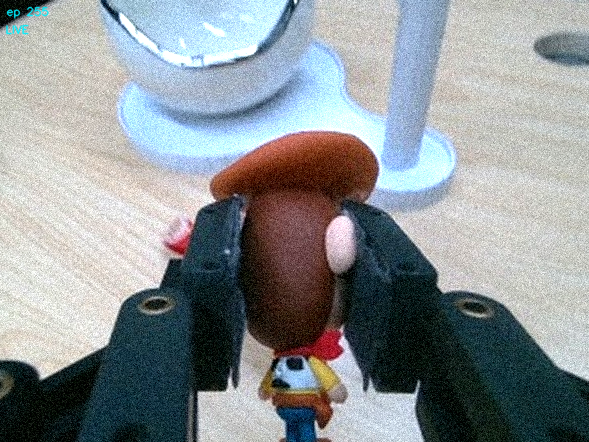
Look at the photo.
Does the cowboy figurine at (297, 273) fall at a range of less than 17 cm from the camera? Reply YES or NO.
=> YES
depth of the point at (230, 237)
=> 8.4 cm
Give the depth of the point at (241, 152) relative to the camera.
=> 26.9 cm
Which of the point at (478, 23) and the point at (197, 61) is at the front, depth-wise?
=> The point at (197, 61)
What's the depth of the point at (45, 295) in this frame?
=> 22.3 cm
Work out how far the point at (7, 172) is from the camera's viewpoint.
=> 30.0 cm
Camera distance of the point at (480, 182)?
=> 25.5 cm
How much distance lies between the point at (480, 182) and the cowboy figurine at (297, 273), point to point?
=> 19.8 cm
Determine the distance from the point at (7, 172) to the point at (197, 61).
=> 17.5 cm
